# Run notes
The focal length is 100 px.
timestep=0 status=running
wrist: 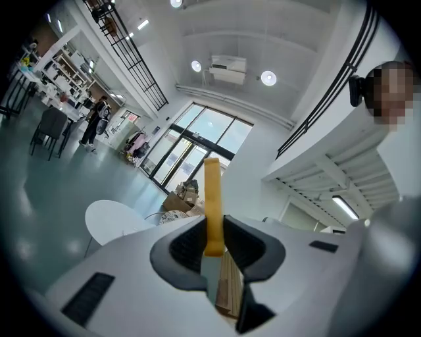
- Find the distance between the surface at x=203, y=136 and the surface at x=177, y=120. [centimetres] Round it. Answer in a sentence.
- A string stretched from the surface at x=203, y=136 to the surface at x=177, y=120 would measure 177 centimeters.
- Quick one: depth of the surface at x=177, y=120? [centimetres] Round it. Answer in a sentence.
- From the viewpoint of this photo, the surface at x=177, y=120 is 460 centimeters away.
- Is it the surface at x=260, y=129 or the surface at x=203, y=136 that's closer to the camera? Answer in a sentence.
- Of the surface at x=260, y=129 and the surface at x=203, y=136, the camera is closer to the surface at x=260, y=129.
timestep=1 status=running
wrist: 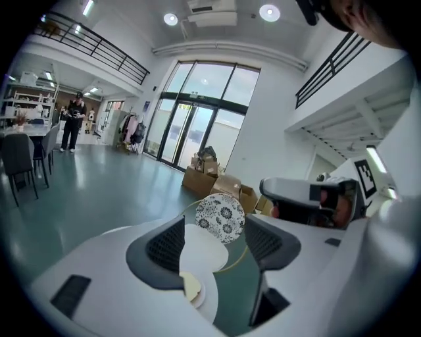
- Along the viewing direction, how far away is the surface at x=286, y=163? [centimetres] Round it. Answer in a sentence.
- The estimated depth of the surface at x=286, y=163 from the camera is 235 centimeters.
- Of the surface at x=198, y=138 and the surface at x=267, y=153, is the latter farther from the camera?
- No.
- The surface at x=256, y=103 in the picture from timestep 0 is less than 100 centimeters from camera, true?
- No.
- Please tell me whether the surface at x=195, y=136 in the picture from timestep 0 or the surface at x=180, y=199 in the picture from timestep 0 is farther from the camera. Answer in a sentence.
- Looking at the surface at x=195, y=136 in the picture from timestep 0 and the surface at x=180, y=199 in the picture from timestep 0, the one further back is the surface at x=195, y=136 in the picture from timestep 0.
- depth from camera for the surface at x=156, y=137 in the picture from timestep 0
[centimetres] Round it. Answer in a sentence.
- From where the picture was taken, the surface at x=156, y=137 in the picture from timestep 0 is about 415 centimeters away.
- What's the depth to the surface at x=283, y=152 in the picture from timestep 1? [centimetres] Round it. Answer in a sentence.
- Measured from the camera, the surface at x=283, y=152 in the picture from timestep 1 is 236 centimeters away.
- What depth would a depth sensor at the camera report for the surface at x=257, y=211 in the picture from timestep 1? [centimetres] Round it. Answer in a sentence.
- The surface at x=257, y=211 in the picture from timestep 1 has a depth from the camera of 250 centimeters.
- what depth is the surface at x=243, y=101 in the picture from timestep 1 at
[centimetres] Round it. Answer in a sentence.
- The distance between the lens and the surface at x=243, y=101 in the picture from timestep 1 is 270 centimeters.
